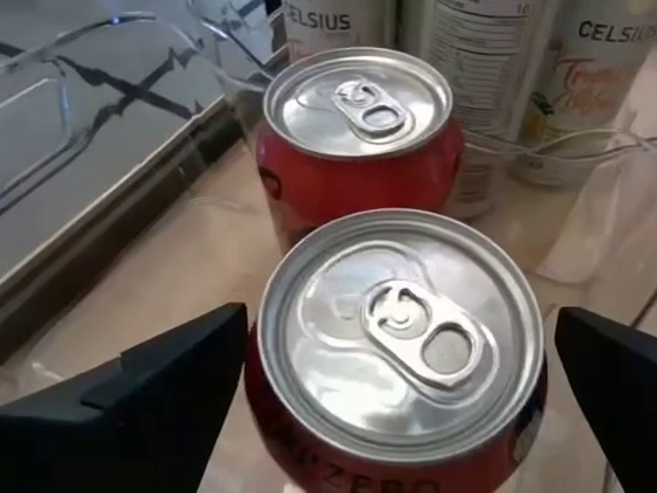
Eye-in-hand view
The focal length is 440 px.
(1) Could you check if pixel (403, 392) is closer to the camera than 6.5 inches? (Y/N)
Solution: Y
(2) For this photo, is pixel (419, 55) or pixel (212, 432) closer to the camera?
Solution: pixel (212, 432)
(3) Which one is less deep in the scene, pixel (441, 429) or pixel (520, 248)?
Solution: pixel (441, 429)
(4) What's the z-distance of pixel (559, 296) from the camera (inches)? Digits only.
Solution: 9.0
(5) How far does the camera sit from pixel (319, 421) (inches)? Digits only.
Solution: 3.0
